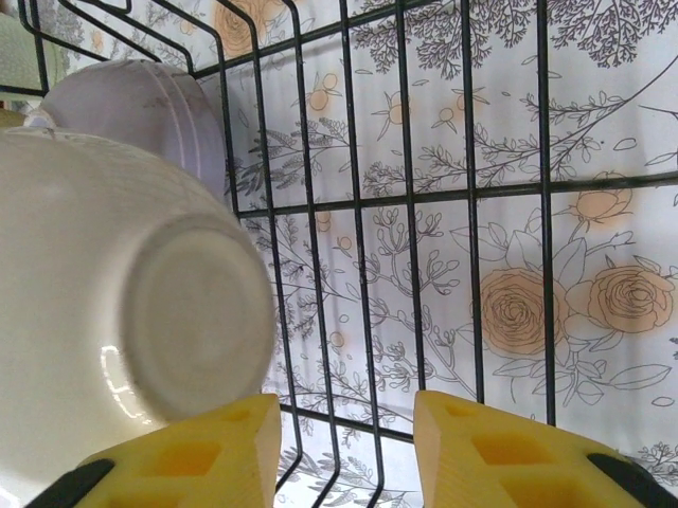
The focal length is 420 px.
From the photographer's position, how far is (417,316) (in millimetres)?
198

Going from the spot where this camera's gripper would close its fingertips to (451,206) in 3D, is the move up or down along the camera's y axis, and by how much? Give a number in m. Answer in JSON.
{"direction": "up", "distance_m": 0.057}

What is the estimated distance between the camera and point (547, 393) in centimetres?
17.0

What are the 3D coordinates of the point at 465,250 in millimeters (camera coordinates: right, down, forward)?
(56, -2, 186)

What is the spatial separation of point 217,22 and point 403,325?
209 mm

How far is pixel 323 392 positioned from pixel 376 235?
100 millimetres

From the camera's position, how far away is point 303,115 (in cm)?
21.8

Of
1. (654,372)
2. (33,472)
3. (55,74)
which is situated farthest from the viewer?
(55,74)

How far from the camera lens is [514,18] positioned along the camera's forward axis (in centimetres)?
16.3

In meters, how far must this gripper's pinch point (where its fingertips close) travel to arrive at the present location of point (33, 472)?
0.074

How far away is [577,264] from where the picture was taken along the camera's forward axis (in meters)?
0.163

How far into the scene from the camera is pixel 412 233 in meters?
0.193

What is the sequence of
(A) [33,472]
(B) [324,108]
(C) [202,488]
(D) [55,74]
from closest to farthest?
(C) [202,488] → (A) [33,472] → (B) [324,108] → (D) [55,74]

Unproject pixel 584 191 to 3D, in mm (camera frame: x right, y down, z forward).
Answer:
(93, -24, 158)

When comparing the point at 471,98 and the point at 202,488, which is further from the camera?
the point at 471,98

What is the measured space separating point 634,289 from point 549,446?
0.118 meters

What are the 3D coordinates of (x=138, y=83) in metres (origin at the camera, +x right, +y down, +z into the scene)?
(-0.097, -0.082, 0.196)

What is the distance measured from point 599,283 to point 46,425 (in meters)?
0.184

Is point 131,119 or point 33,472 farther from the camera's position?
point 131,119

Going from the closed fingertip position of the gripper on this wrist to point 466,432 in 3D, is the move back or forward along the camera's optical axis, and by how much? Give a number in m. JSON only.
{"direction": "back", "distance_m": 0.023}

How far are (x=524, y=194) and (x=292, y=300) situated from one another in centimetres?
13.9

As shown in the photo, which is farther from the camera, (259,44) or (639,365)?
(259,44)

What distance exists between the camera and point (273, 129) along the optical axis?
0.236m

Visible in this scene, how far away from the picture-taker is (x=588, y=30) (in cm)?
15.1

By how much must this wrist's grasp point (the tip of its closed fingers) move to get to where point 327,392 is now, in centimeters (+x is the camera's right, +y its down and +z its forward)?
(-0.9, 4.2, 13.8)

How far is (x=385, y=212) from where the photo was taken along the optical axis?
20.5 cm

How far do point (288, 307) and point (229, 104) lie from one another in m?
0.129
